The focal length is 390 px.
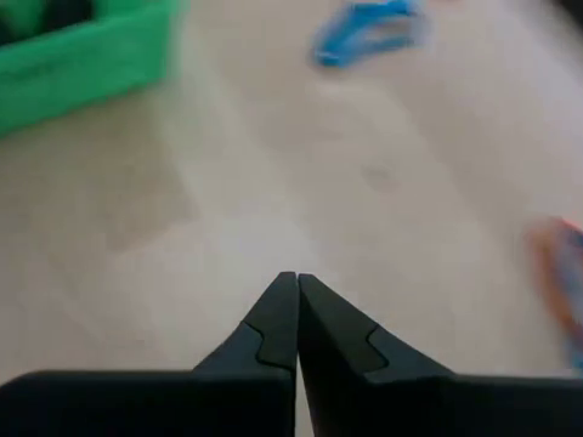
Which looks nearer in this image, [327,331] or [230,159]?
[327,331]

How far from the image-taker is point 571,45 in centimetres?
28.6

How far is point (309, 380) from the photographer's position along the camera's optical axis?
87 mm

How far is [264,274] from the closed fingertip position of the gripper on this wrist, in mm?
86

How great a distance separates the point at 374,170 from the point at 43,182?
17.8cm

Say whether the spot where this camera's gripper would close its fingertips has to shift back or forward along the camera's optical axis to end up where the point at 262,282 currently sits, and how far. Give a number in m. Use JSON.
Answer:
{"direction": "forward", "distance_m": 0.083}

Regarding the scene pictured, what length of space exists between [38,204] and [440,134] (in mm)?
227

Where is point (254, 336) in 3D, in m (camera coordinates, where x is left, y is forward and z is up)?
(0.007, 0.068, -0.020)

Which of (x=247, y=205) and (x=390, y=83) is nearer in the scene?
(x=247, y=205)

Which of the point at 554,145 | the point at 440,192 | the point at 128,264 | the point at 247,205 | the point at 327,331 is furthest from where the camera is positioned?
the point at 554,145

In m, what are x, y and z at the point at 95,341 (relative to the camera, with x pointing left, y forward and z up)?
(0.089, 0.170, -0.056)

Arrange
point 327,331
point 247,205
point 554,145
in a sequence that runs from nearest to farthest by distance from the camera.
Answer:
1. point 327,331
2. point 247,205
3. point 554,145

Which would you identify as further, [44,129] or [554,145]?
[554,145]

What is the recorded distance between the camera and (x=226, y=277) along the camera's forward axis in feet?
0.62

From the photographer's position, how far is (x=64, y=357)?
0.545 ft

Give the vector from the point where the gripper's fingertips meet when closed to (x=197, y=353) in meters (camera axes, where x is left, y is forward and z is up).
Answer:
(0.046, 0.066, -0.042)

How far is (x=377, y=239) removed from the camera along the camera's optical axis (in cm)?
21.0

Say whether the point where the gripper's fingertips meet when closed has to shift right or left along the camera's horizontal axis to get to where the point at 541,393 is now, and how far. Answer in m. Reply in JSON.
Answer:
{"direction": "right", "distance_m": 0.020}

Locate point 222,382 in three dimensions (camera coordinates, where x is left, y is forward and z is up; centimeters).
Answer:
(0.6, 3.4, -1.5)

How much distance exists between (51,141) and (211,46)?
11.1 centimetres

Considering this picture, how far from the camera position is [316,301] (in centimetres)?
8.6

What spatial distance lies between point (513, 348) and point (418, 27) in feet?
0.69

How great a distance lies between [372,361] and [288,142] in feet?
0.57

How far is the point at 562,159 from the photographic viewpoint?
0.811 ft

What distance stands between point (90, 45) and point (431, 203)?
0.19 metres

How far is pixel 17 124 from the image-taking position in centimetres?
19.9

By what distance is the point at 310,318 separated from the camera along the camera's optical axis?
8.4 cm
